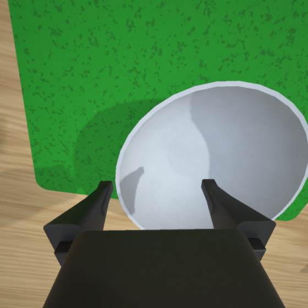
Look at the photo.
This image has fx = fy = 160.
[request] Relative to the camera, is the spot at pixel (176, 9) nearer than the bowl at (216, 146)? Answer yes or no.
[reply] yes
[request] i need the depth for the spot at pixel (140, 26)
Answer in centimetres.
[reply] approx. 13.6 centimetres
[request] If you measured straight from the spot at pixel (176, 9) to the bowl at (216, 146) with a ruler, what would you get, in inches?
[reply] approx. 5.2 inches
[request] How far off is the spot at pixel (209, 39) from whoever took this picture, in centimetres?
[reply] approx. 14.1 centimetres
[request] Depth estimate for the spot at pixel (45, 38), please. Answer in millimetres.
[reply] approx. 138 millimetres
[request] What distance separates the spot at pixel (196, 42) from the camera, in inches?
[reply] approx. 5.6 inches
